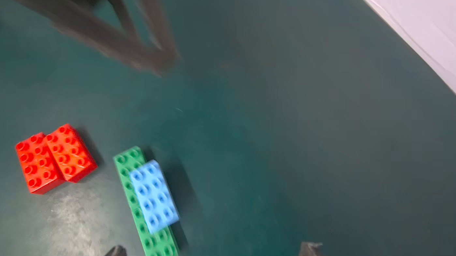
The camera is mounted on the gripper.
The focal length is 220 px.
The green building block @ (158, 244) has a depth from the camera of 25.1 centimetres.
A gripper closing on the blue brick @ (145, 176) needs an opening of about 3.4 centimetres.
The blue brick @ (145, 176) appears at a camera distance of 25.4 centimetres.
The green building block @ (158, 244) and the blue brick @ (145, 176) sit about 7.4 centimetres from each other.
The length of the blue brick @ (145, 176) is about 7.0 centimetres.
